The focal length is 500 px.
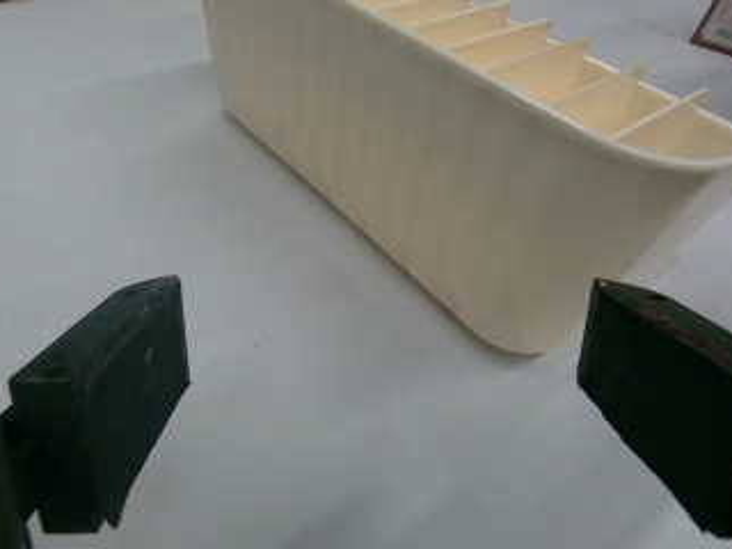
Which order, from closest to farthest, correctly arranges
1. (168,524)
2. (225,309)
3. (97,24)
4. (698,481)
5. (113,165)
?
1. (698,481)
2. (168,524)
3. (225,309)
4. (113,165)
5. (97,24)

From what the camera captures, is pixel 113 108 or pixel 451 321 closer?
pixel 451 321

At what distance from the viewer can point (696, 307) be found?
213mm

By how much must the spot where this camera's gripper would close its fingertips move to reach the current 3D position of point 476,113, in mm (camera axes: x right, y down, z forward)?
(27, -49, 21)

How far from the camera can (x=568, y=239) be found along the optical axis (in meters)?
0.133

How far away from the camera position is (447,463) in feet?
0.499

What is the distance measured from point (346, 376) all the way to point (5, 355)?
0.113 metres

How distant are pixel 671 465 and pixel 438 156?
0.335 feet

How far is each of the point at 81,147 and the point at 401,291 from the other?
0.559 ft

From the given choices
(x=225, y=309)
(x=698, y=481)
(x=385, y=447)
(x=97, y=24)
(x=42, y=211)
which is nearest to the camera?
(x=698, y=481)

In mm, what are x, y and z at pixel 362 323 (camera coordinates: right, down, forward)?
(-2, 18, 183)

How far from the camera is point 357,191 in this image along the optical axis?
0.640 ft

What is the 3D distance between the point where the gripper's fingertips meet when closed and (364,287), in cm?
8.3

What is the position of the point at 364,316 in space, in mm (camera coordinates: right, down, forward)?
(-1, 16, 186)

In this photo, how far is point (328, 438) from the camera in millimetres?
152

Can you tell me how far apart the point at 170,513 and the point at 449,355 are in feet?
0.337

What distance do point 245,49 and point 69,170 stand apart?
9.8cm

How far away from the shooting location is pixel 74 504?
2.46 inches

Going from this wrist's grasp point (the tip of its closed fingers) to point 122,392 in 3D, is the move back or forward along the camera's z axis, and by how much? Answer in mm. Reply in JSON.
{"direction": "back", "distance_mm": 44}

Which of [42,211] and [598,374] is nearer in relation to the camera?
[598,374]

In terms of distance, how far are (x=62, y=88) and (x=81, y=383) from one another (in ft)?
0.890

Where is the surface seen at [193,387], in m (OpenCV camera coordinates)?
(-0.056, 0.037, 0.157)

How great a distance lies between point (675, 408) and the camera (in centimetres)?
7.6

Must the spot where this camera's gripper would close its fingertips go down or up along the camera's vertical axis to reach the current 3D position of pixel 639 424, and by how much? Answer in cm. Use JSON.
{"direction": "down", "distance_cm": 1.9}

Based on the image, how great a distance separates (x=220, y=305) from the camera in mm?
180

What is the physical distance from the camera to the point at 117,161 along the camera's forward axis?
22.8 cm

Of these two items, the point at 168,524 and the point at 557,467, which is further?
the point at 557,467
